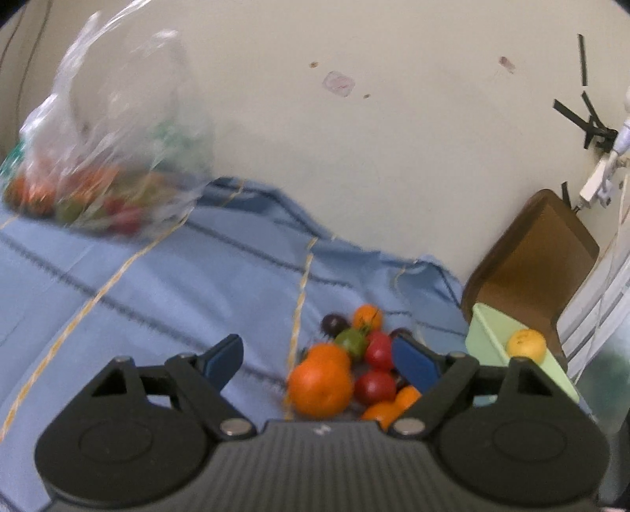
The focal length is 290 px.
Straight-line distance, the point at x=199, y=438 to the point at x=473, y=43?
[A] 25.2 centimetres
[B] 46.5 centimetres
B
Estimate how far from the lens the point at x=246, y=143 is.
[A] 34.0 centimetres
[B] 19.9 centimetres
A
Less than 10 centimetres between the lens and the point at x=141, y=217?
[A] Yes
[B] No
B
How far off is the point at x=386, y=355 from whoever took this picture?
[A] 10.0 centimetres
[B] 102.9 centimetres
[C] 21.7 centimetres
[D] 47.3 centimetres
C
Checking: how far is the point at x=199, y=438 from my camera right now?
[A] 11.4 centimetres
[B] 5.2 centimetres
[C] 24.9 centimetres
[D] 54.6 centimetres
B
